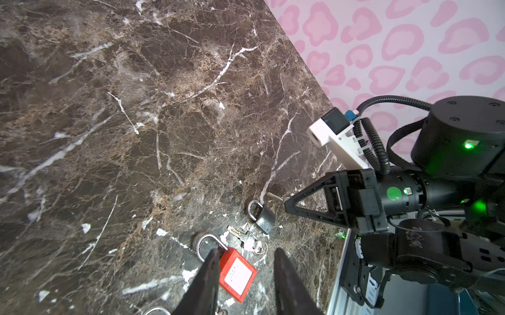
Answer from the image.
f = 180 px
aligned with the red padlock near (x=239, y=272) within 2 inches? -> no
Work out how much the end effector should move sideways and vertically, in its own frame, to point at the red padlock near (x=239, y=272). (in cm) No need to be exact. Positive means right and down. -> -1, 13
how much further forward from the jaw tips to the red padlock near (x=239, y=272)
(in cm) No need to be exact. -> 8
